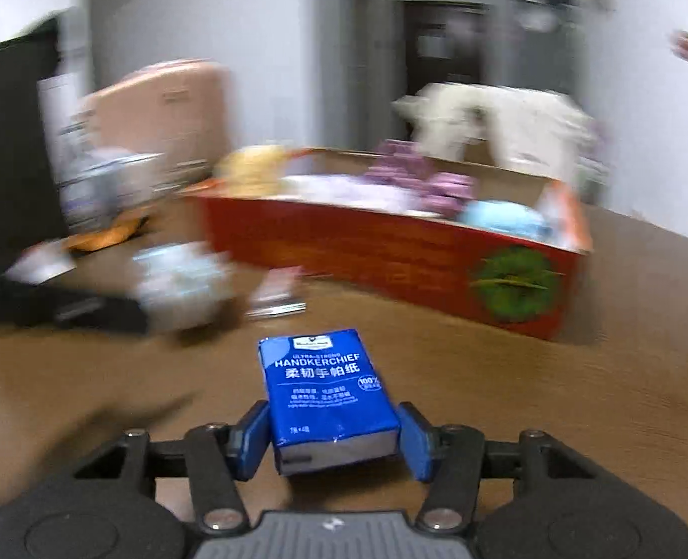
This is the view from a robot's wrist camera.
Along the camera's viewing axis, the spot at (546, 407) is 17.9 centimeters out.
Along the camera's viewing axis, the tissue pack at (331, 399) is 13.0 centimeters out.
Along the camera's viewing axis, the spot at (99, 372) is 21.1 centimeters out.
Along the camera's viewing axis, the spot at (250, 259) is 32.5 centimeters out.
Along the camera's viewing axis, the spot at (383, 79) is 397.6 centimeters out.
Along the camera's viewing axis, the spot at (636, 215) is 114.0 centimeters out.
